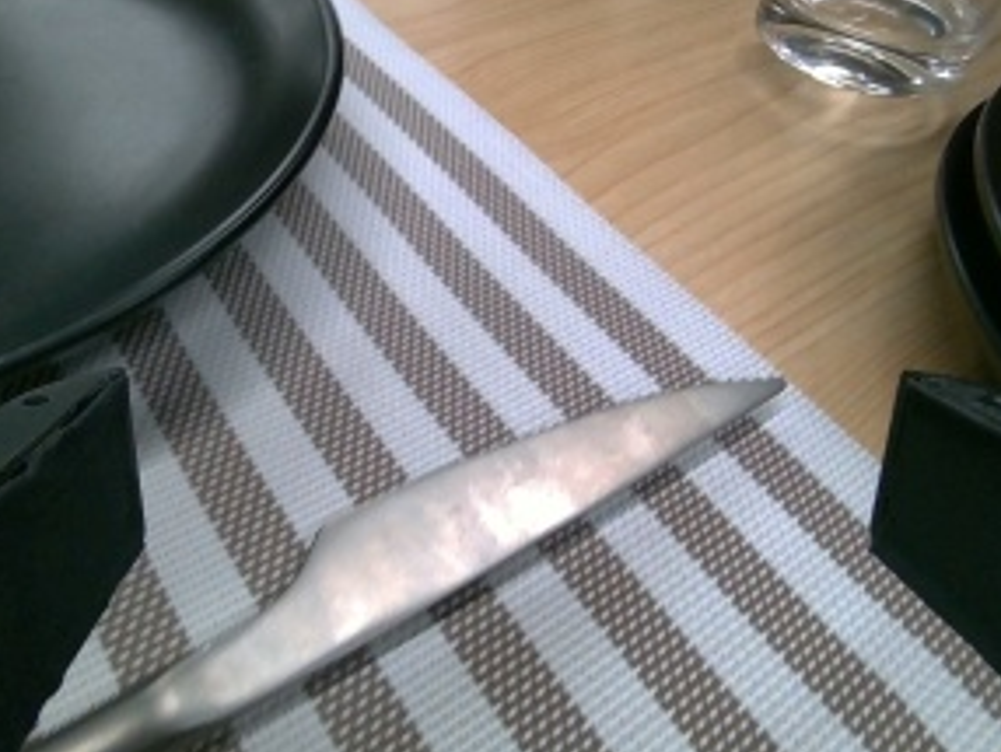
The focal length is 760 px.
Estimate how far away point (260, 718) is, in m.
0.11
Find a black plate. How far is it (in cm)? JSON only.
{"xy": [12, 113], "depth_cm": 18.6}
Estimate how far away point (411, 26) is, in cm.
24.4
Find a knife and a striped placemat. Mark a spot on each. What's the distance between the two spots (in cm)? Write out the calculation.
Knife: pixel (397, 554), depth ≈ 12.4 cm
Striped placemat: pixel (428, 313), depth ≈ 16.6 cm
Offset across the image ≈ 4.2 cm
Depth offset = 16.6 - 12.4 = 4.2 cm
Total distance = √(offset across the image² + depth offset²) = √(4.2² + 4.2²) = 5.9 cm
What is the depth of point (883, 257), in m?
0.20
